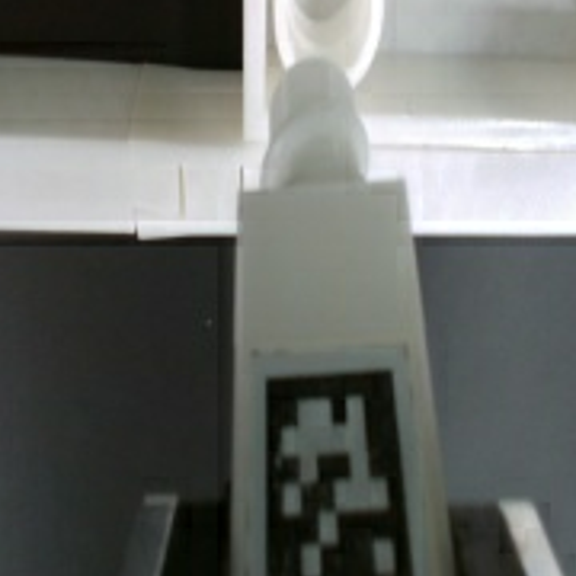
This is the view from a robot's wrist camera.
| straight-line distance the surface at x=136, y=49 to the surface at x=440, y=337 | 6.2 inches. |
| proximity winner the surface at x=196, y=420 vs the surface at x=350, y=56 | The surface at x=350, y=56. |
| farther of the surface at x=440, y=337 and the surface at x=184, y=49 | The surface at x=440, y=337. |
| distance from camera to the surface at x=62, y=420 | 9.8 inches. |
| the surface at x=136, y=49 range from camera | 7.2 inches. |
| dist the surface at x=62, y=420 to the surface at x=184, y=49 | 5.1 inches. |
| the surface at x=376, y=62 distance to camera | 7.1 inches. |
